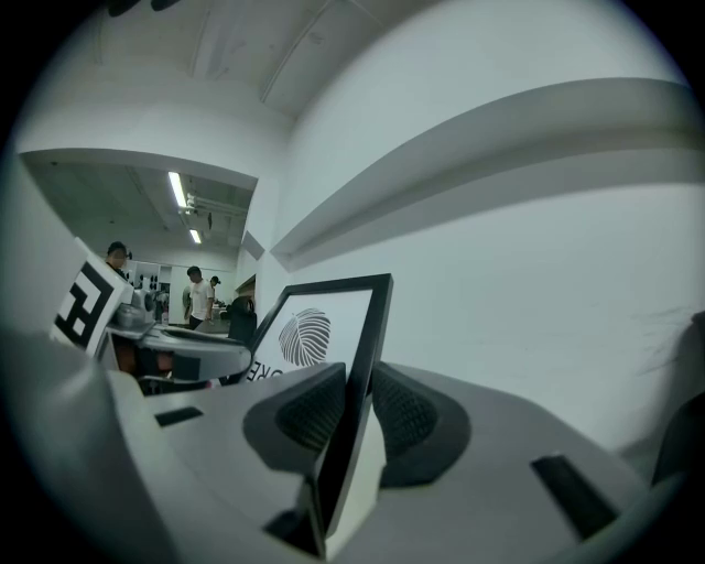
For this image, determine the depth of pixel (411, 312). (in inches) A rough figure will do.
18 inches.
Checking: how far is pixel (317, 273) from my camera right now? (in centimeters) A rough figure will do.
89 centimeters.
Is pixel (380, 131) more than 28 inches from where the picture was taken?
No.
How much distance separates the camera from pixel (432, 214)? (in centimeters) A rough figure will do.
43 centimeters.
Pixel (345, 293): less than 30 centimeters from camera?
Yes.
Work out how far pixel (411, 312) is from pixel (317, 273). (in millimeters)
583 millimeters.
